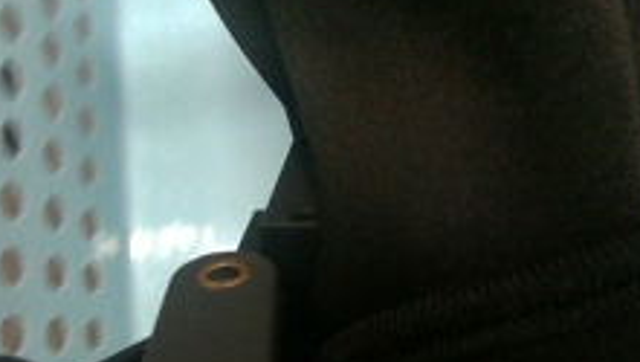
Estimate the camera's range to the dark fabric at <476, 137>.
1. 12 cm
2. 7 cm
2
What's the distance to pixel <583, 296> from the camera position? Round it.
6 cm
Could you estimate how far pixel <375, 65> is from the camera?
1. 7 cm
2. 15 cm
1
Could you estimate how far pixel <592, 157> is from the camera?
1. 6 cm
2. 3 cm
1
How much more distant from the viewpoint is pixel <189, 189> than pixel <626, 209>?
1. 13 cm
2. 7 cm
1
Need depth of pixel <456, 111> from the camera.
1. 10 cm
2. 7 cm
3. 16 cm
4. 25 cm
2
